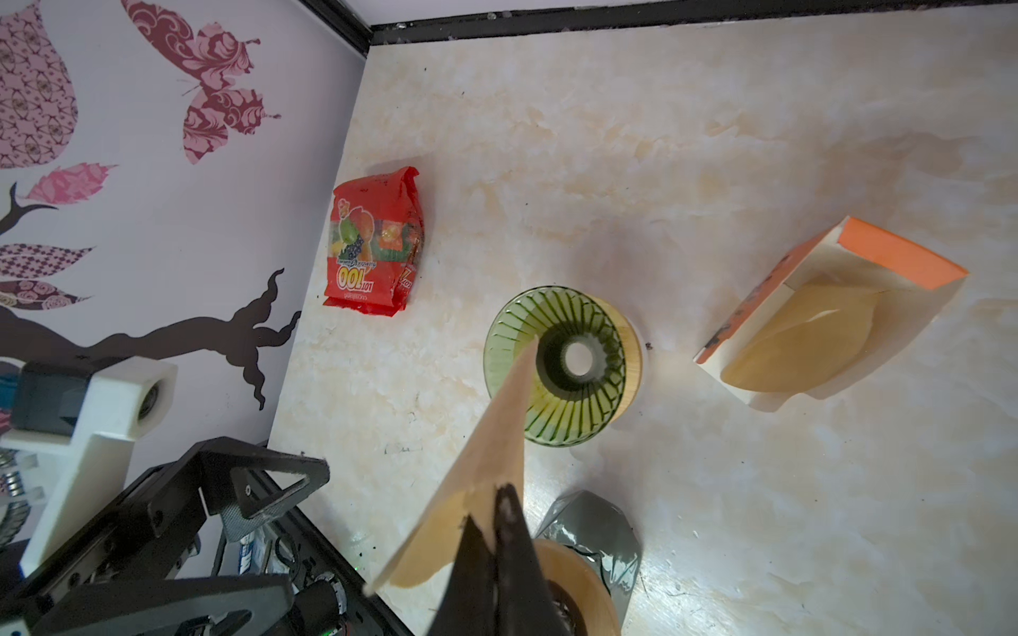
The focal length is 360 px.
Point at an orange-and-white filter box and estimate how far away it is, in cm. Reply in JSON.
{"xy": [826, 319], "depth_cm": 21.0}
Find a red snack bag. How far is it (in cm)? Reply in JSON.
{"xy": [375, 241], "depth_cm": 46.4}
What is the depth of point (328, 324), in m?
0.573
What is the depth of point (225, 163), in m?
0.524
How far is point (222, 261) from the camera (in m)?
0.559
